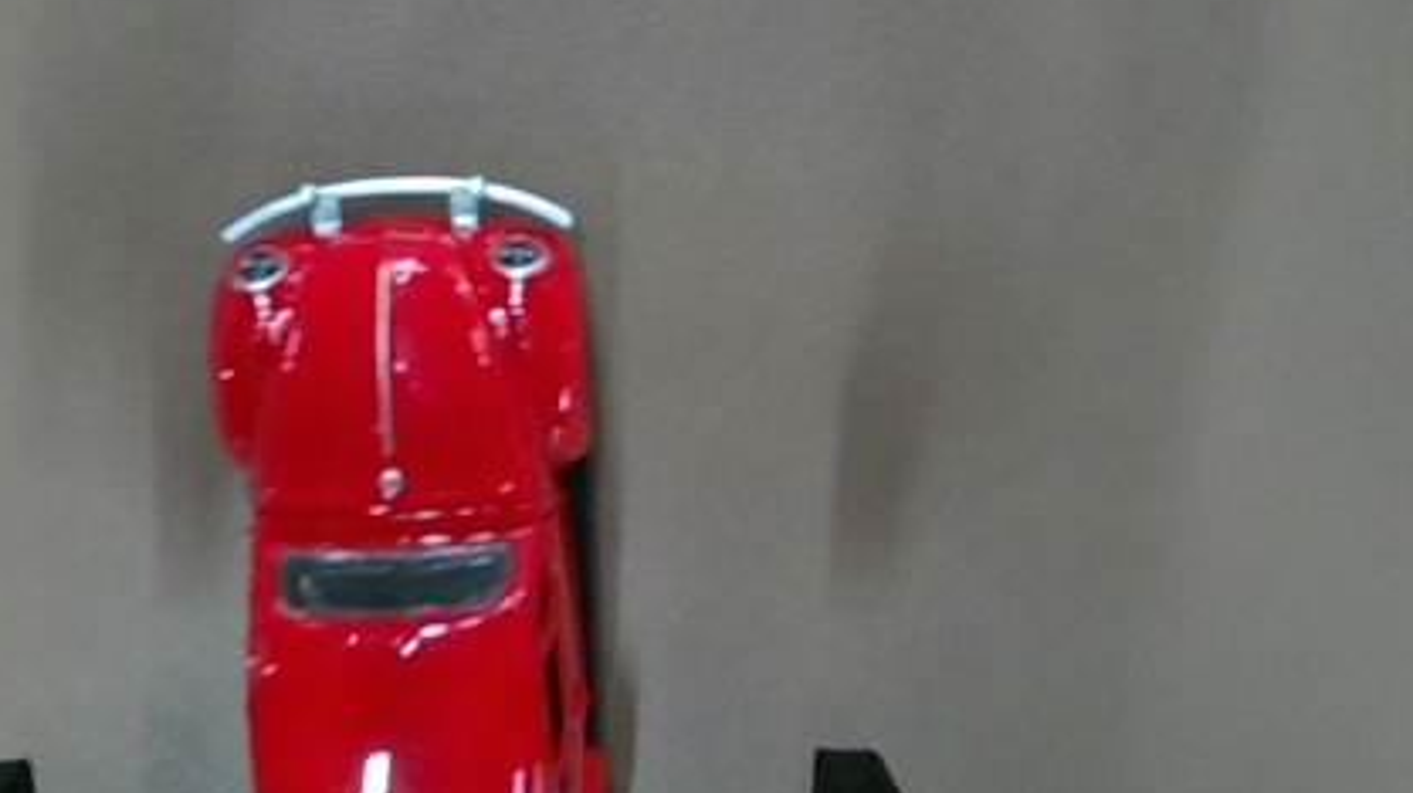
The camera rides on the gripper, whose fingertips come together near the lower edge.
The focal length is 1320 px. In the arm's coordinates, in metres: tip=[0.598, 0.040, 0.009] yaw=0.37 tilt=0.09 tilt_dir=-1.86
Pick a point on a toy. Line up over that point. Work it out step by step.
Toy: at (404, 615)
Where the gripper would land: (433, 782)
Gap right in the image: about -0.001 m
Gap up in the image: about 0.028 m
Image right, in the arm's axes = (cos(yaw), sin(yaw)) = (cos(0.37), sin(0.37)) = (0.932, 0.362)
Image up, in the arm's axes = (-sin(yaw), cos(yaw)) = (-0.362, 0.932)
Move = gap right * image right + gap up * image up = -0.001 * (0.932, 0.362) + 0.028 * (-0.362, 0.932) = (-0.011, 0.026) m
Target = tip + move = (0.598, 0.040) + (-0.011, 0.026) = (0.587, 0.066) m
Distance to move = sqrt((-0.011)^2 + 0.026^2) = 0.028 m
Lined up to begin with (within 0.02 m)? 0.028 >= 0.02, so no
